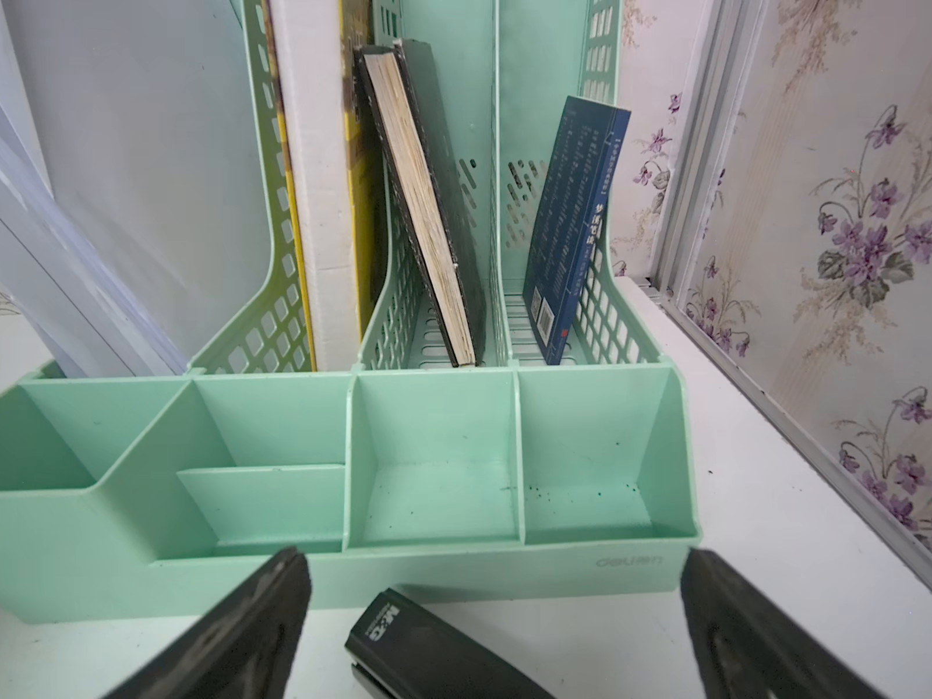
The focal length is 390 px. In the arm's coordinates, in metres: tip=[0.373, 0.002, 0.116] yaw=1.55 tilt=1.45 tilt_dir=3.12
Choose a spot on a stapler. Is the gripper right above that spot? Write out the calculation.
Stapler: at (426, 648)
Going straight down, the gripper lands at: (486, 694)
Offset right in the picture ≈ -0.023 m
Offset up in the picture ≈ 0.015 m
Picture right, in the arm's axes = (cos(yaw), sin(yaw)) = (cos(1.55), sin(1.55)) = (0.021, 1.000)
Picture up, in the arm's axes = (-sin(yaw), cos(yaw)) = (-1.000, 0.021)
Move = offset right · picture right + offset up · picture up = -0.023 · (0.021, 1.000) + 0.015 · (-1.000, 0.021) = (-0.015, -0.023) m
New position = tip + move = (0.373, 0.002) + (-0.015, -0.023) = (0.358, -0.021) m
Distance to move = √((-0.015)² + (-0.023)²) = 0.027 m
Lined up (within 0.02 m)? 0.027 ≥ 0.02, so no
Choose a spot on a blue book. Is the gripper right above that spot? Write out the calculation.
Blue book: at (574, 230)
Going straight down, the gripper lands at: (486, 694)
Offset right in the picture ≈ 0.070 m
Offset up in the picture ≈ 0.255 m
Picture right, in the arm's axes = (cos(yaw), sin(yaw)) = (cos(1.55), sin(1.55)) = (0.021, 1.000)
Picture up, in the arm's axes = (-sin(yaw), cos(yaw)) = (-1.000, 0.021)
Move = offset right · picture right + offset up · picture up = 0.070 · (0.021, 1.000) + 0.255 · (-1.000, 0.021) = (-0.254, 0.075) m
New position = tip + move = (0.373, 0.002) + (-0.254, 0.075) = (0.119, 0.077) m
Distance to move = √((-0.254)² + 0.075²) = 0.265 m
Lined up (within 0.02 m)? 0.265 ≥ 0.02, so no
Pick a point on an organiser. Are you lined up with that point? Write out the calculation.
Organiser: at (107, 545)
Going straight down, the gripper lands at: (486, 694)
Offset right in the picture ≈ -0.155 m
Offset up in the picture ≈ 0.040 m
Picture right, in the arm's axes = (cos(yaw), sin(yaw)) = (cos(1.55), sin(1.55)) = (0.021, 1.000)
Picture up, in the arm's axes = (-sin(yaw), cos(yaw)) = (-1.000, 0.021)
Move = offset right · picture right + offset up · picture up = -0.155 · (0.021, 1.000) + 0.040 · (-1.000, 0.021) = (-0.043, -0.154) m
New position = tip + move = (0.373, 0.002) + (-0.043, -0.154) = (0.330, -0.152) m
Distance to move = √((-0.043)² + (-0.154)²) = 0.160 m
Lined up (within 0.02 m)? 0.160 ≥ 0.02, so no
